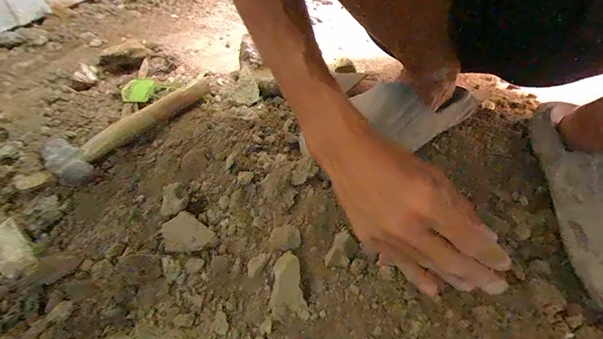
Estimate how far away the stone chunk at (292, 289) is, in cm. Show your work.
Opposite edges: (288, 251), (302, 319)
Physical span parallel to the image plane ≈ 7.0 cm
Apparent span = √((302 - 288)² + (319 - 251)²) = 69 px
Focal length ≈ 310 px
Depth = focal length × physical span / apparent span = 310 × 7.0 / 69 = 31.4 cm
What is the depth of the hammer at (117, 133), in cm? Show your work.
Opposite edges: (40, 155), (209, 87)
Physical span parallel to the image plane ≈ 26.3 cm
Apparent span = √((209 - 40)² + (155 - 87)²) = 182 px
Depth = focal length × physical span / apparent span = 310 × 26.3 / 182 = 44.8 cm
